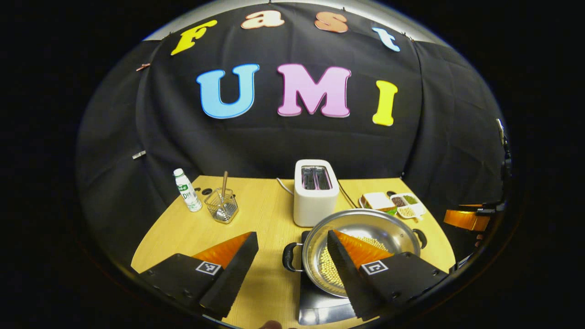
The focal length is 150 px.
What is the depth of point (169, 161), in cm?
70.2
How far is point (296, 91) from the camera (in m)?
0.609
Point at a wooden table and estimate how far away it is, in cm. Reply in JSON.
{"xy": [196, 233], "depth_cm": 36.7}
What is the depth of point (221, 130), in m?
0.677
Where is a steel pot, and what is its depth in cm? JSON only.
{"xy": [365, 223], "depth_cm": 32.3}
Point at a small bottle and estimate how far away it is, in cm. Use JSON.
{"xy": [186, 196], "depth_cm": 42.6}
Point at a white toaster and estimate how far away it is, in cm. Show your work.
Position in the image: (316, 192)
Edges: (294, 192), (338, 194)
Apparent size = √((338 - 294)² + (194 - 192)²) = 44 px
True size ≈ 11.4 cm
Depth = focal length · true size / apparent size = 150 · 11.4 / 44 = 38.9 cm
